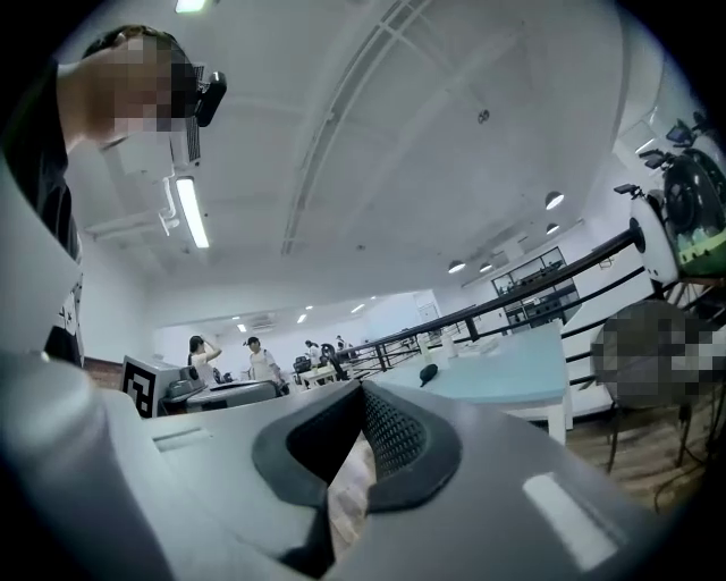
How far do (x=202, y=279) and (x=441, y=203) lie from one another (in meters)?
5.739

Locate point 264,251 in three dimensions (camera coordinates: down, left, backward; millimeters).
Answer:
(-981, 2188, -3478)

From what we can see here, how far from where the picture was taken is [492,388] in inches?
17.99

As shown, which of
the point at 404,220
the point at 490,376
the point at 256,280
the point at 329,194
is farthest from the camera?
the point at 404,220

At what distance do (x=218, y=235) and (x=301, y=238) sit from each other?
1.741 m

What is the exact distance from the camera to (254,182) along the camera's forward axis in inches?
79.93

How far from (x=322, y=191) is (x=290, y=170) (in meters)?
0.767

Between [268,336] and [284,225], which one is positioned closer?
[284,225]

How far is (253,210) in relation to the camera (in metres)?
2.470

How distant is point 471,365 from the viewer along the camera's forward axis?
77.5 cm

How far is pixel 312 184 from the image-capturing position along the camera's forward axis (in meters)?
2.322

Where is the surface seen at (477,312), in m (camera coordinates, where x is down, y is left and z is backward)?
(0.140, -0.921, -1.238)

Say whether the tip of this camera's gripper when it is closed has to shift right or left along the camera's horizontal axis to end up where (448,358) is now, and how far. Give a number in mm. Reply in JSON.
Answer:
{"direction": "right", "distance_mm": 617}

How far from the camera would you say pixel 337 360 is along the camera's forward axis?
188.1cm

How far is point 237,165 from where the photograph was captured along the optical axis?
1.699m

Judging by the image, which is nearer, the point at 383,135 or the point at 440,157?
the point at 383,135

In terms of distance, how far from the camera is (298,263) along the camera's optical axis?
3877 mm

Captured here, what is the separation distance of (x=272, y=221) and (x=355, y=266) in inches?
92.35

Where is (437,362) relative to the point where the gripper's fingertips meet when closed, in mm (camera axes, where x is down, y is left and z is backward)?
(421, -530, -1005)

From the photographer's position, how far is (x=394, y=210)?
3710 millimetres

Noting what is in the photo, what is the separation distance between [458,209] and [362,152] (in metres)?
3.270

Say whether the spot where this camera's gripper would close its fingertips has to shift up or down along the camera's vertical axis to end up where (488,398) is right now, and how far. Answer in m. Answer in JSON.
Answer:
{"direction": "down", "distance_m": 0.273}

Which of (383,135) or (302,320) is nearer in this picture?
(383,135)

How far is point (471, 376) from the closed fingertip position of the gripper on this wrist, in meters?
0.786

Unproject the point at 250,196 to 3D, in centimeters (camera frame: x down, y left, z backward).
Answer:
(-155.7, 178.3, -221.7)

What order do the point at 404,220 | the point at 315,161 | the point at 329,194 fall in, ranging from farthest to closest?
the point at 404,220
the point at 329,194
the point at 315,161

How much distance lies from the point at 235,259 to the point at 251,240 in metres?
0.631
